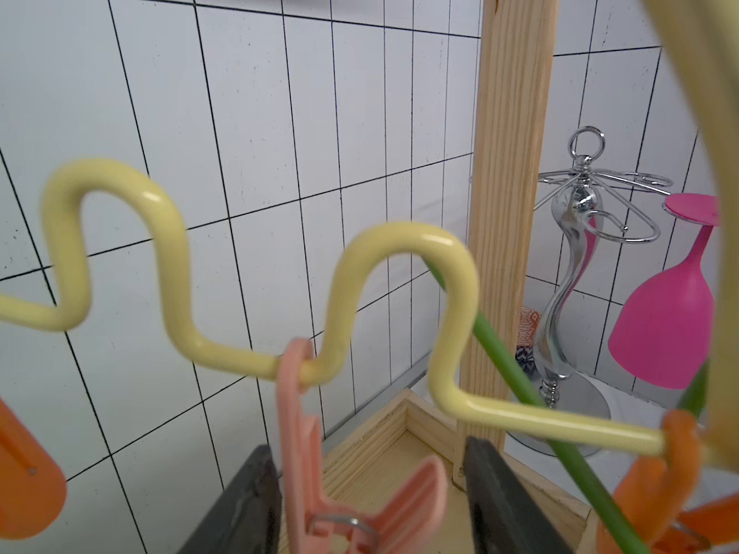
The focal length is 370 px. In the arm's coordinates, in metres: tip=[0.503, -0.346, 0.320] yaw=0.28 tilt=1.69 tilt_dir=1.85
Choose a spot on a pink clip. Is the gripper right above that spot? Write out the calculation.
Pink clip: at (388, 535)
Where the gripper would land: (360, 455)
Offset right in the image ≈ 0.007 m
Offset up in the image ≈ -0.012 m
Image right, in the arm's axes = (cos(yaw), sin(yaw)) = (cos(0.28), sin(0.28)) = (0.961, 0.276)
Image up, in the arm's axes = (-sin(yaw), cos(yaw)) = (-0.276, 0.961)
Move = offset right × image right + offset up × image up = 0.007 × (0.961, 0.276) + (-0.012) × (-0.276, 0.961) = (0.010, -0.010) m
Goal = tip + move = (0.503, -0.346) + (0.010, -0.010) = (0.513, -0.356) m
Length of the move = √(0.010² + (-0.010)²) = 0.014 m
Lined up (within 0.02 m)? 0.014 < 0.02, so yes
